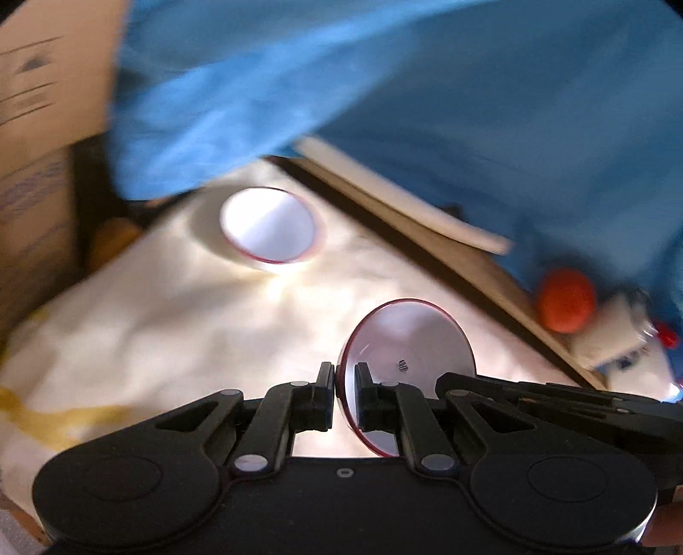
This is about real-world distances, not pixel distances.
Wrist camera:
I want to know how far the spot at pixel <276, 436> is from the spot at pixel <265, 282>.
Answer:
Around 210 mm.
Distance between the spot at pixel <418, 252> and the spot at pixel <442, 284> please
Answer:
Around 44 mm.
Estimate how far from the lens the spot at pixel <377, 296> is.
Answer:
Around 306 mm.
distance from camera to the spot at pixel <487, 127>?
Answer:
Around 243 mm.
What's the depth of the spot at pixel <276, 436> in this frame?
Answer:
Around 69 mm.
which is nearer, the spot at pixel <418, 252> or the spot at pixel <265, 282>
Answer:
The spot at pixel <265, 282>.
